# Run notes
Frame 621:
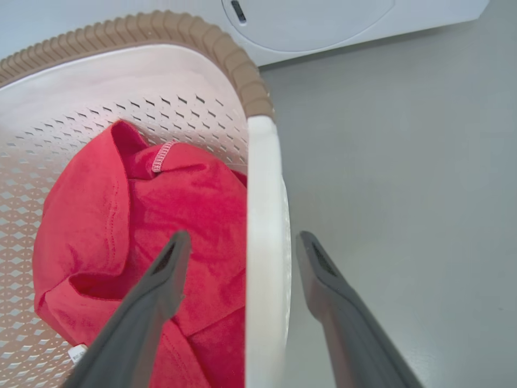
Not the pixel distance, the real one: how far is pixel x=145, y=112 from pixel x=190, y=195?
6.2 cm

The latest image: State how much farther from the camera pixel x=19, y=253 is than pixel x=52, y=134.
3.1 cm

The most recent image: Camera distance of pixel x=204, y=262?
17.8 cm

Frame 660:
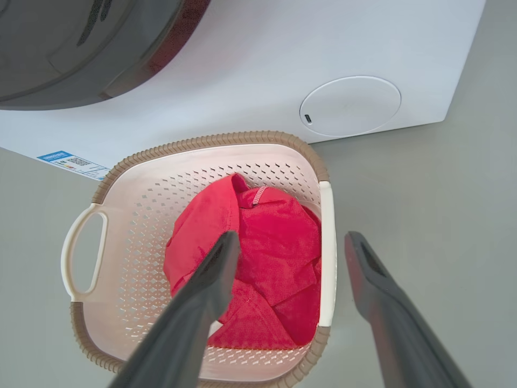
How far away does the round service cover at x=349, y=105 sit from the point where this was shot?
25.2 cm

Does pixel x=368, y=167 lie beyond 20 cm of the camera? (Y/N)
Y

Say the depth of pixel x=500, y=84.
28.4 cm

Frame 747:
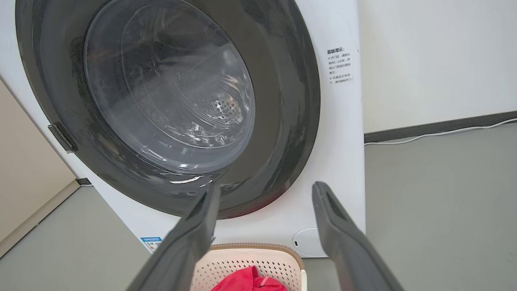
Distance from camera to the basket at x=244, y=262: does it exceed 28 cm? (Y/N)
Y

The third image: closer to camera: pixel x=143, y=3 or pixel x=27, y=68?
Pixel x=143, y=3

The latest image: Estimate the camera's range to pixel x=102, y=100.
41.2 cm

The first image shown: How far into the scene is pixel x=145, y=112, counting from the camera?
16.6 cm

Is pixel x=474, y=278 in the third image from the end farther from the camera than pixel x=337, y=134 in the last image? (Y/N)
N

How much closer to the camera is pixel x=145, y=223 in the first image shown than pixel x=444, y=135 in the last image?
59.2 cm

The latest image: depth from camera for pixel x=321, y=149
37.5 cm

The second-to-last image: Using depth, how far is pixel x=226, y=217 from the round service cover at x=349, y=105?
18.5 cm

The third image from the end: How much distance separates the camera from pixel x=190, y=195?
17.6 cm

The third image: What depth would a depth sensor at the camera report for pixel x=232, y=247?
50.2 cm

